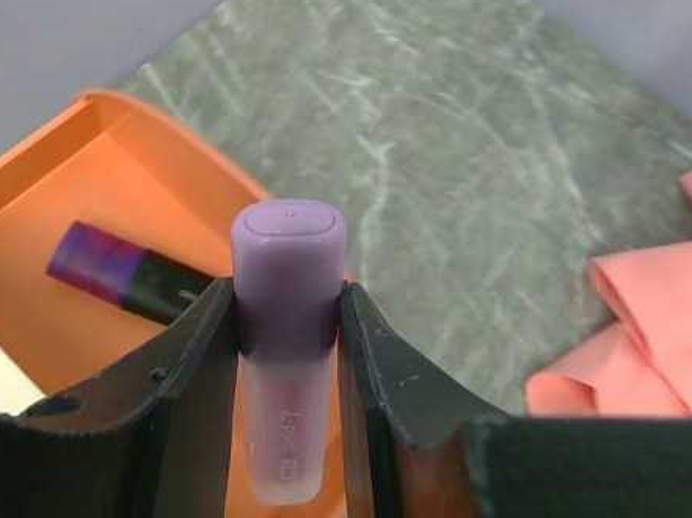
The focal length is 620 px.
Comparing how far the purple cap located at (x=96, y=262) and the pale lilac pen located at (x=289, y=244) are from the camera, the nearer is the pale lilac pen.
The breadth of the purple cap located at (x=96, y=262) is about 3.1 cm.
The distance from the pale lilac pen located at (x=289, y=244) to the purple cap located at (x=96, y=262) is 15.0 cm.
